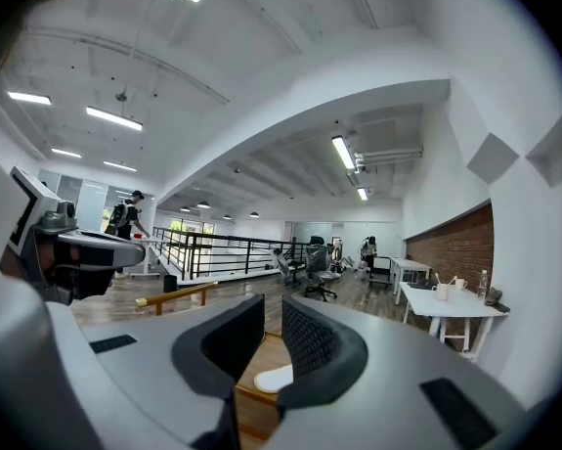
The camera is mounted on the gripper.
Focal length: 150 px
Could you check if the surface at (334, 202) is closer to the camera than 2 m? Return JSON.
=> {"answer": false}
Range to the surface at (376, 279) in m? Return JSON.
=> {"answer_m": 3.63}
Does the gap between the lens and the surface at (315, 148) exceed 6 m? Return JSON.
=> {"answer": false}
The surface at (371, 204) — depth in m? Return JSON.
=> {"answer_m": 5.04}
